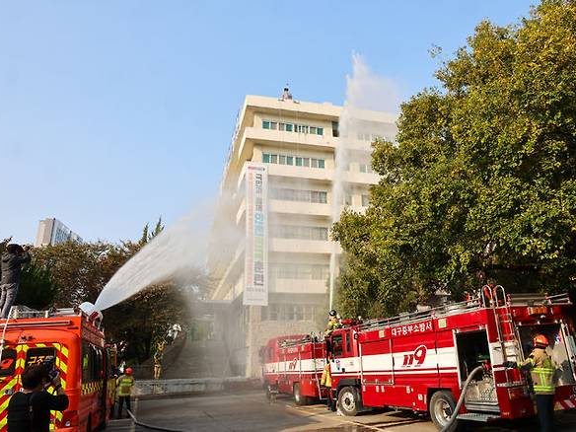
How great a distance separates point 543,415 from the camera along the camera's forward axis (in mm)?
7285

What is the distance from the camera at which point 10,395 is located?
807cm

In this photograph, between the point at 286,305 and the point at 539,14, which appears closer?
the point at 539,14

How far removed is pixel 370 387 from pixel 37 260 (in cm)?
2872

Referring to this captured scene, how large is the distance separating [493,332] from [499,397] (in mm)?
1211

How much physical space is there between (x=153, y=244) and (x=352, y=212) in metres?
15.7

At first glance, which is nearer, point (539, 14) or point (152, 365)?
point (539, 14)

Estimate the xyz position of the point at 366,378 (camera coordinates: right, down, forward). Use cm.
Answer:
(227, 469, 1268)

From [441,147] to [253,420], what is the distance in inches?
448

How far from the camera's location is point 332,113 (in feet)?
144

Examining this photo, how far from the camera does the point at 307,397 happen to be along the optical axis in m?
17.2

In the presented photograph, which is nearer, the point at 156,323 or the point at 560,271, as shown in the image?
the point at 560,271

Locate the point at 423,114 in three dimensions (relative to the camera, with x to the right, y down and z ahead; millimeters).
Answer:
(5408, -4031, 17399)

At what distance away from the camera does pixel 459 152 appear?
46.2 feet

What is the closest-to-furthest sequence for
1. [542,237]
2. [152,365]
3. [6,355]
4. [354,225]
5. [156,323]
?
1. [6,355]
2. [542,237]
3. [354,225]
4. [156,323]
5. [152,365]

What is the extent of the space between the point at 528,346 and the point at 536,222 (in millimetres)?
3343

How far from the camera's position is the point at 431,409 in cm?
1007

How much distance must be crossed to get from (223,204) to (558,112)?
3456cm

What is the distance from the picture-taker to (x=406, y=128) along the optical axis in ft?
58.9

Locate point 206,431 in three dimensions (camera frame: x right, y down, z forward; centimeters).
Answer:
(-216, 573, 1179)

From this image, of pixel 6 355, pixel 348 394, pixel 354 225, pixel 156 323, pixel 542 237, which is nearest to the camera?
pixel 6 355

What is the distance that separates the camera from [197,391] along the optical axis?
29173 mm

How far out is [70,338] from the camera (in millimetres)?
8717
